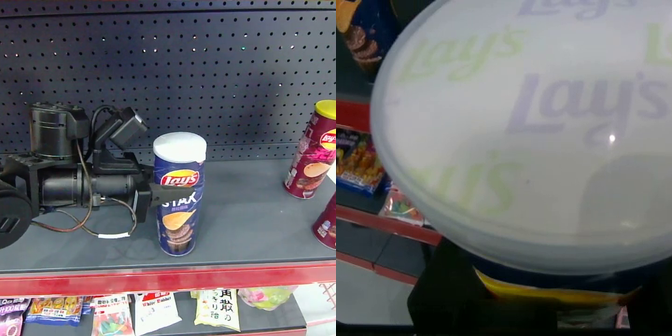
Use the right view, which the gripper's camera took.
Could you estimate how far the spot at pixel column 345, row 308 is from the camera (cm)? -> 117.1 centimetres
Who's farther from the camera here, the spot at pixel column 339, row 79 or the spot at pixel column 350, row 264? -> the spot at pixel column 350, row 264
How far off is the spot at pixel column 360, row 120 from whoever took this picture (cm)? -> 41.8 centimetres
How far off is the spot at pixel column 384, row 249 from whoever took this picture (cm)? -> 119.3 centimetres
